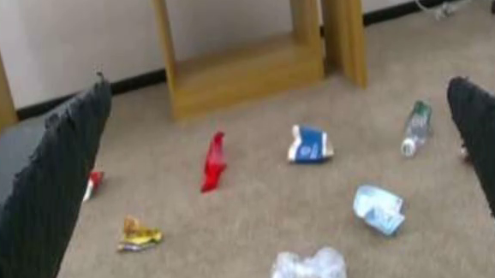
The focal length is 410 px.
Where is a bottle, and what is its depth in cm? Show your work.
Pixel: (417, 129)
Endpoints: (411, 156), (424, 101)
Span in the image = √((424 − 411)² + (156 − 101)²) = 57 px
True span ≈ 14.4 cm
Distance from the camera = focal length × true span ÷ span in the image = 410 × 14.4 ÷ 57 = 103.6 cm
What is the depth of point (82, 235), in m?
1.031
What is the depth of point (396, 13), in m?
2.052
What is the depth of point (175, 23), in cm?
190.8
